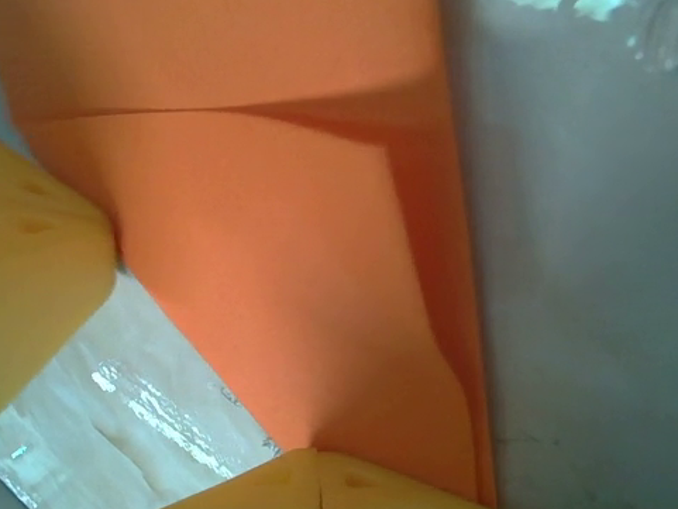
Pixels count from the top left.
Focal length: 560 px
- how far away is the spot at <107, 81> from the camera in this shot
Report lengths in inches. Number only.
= 3.4
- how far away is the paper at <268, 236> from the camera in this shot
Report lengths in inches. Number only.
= 3.0
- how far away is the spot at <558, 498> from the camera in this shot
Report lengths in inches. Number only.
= 2.6
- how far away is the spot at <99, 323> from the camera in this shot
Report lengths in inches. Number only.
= 4.7
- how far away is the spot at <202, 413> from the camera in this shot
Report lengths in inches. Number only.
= 4.2
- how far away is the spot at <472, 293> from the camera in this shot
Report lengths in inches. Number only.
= 2.5
